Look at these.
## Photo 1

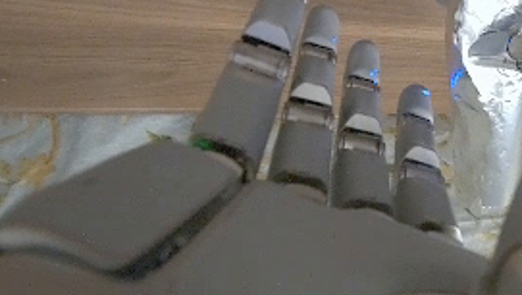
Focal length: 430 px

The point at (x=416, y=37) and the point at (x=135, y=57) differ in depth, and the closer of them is the point at (x=416, y=37).
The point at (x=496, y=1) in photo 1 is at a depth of 168 mm.
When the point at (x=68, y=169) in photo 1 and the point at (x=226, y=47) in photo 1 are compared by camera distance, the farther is the point at (x=68, y=169) in photo 1.
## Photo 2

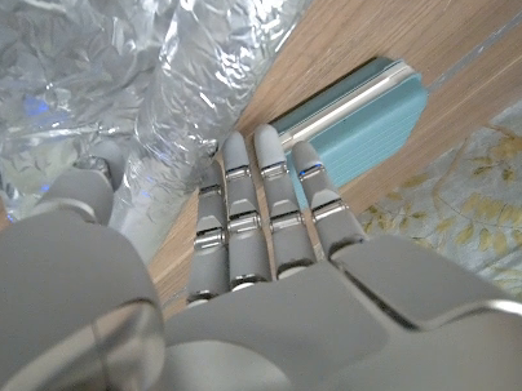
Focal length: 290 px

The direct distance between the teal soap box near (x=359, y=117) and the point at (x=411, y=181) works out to 397 mm.
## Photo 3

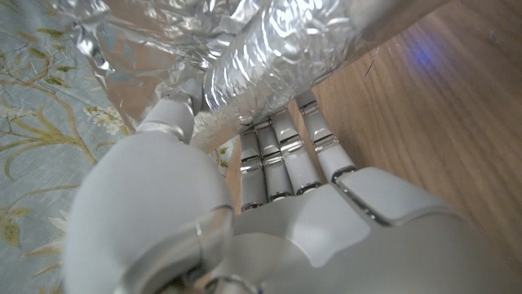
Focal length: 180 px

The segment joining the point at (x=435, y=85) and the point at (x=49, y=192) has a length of 548 mm.
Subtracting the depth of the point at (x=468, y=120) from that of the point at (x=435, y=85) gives 27 mm.
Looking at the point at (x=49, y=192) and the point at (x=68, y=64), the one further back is the point at (x=68, y=64).
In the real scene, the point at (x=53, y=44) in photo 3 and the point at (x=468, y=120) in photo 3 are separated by 776 mm, point to point.
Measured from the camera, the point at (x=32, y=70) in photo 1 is 570 mm away.
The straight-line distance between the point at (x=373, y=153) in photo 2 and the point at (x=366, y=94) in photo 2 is 47 mm.
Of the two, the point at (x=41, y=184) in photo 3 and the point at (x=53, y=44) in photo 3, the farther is the point at (x=53, y=44) in photo 3.
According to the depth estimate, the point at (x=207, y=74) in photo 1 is 549 mm from the camera.
